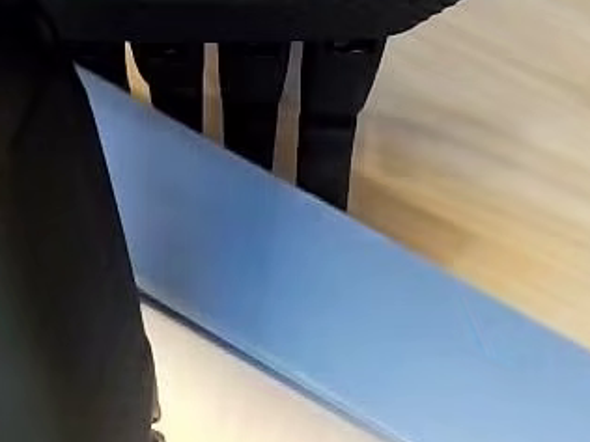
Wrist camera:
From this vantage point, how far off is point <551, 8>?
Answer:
Relative to the camera, point <551, 8> sits at a depth of 12 cm.
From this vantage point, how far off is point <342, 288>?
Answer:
Relative to the camera, point <342, 288> sits at a depth of 12 cm.
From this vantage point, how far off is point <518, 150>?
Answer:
Relative to the camera, point <518, 150> sits at a depth of 15 cm.
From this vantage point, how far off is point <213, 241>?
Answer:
Relative to the camera, point <213, 241> sits at a depth of 12 cm.
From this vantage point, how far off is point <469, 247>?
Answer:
Relative to the camera, point <469, 247> sits at a depth of 18 cm.
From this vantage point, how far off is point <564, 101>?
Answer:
Relative to the camera, point <564, 101> sits at a depth of 14 cm.
